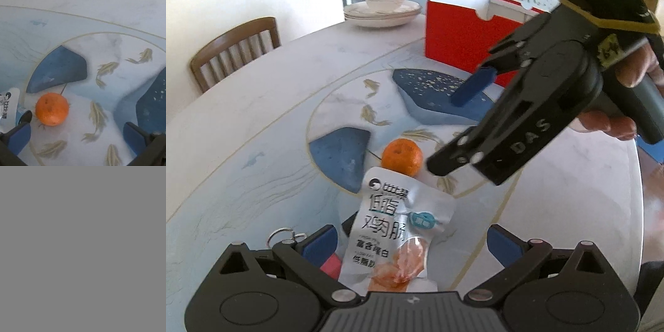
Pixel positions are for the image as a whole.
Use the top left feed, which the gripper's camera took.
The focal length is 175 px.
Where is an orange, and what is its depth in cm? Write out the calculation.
Location: (52, 109)
Edges: (48, 126), (55, 92)
Size in the image = sqrt((55 - 48)^2 + (126 - 92)^2) = 35 px
Actual size ≈ 3.7 cm
Distance = focal length * actual size / size in the image = 175 * 3.7 / 35 = 18.5 cm
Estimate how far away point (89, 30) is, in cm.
28.6
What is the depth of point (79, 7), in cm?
32.7
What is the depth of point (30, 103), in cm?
21.3
